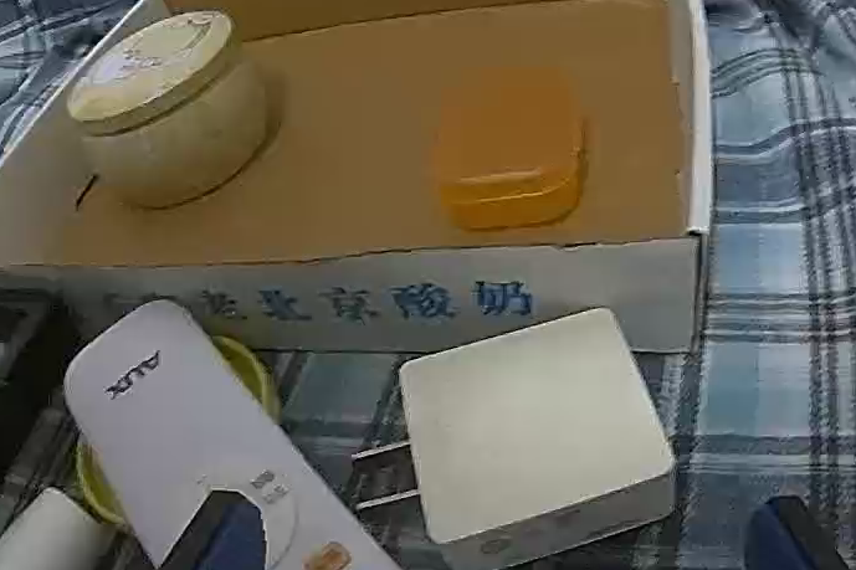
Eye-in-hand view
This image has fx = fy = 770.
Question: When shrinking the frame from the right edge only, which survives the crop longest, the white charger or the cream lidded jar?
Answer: The cream lidded jar

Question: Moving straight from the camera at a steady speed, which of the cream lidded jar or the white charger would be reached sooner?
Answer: The white charger

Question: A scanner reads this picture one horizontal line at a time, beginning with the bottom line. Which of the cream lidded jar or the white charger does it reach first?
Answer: The white charger

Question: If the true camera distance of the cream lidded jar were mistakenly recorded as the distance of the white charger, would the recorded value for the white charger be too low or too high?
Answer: Too high

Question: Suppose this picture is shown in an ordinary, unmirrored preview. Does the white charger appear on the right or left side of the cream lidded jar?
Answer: Right

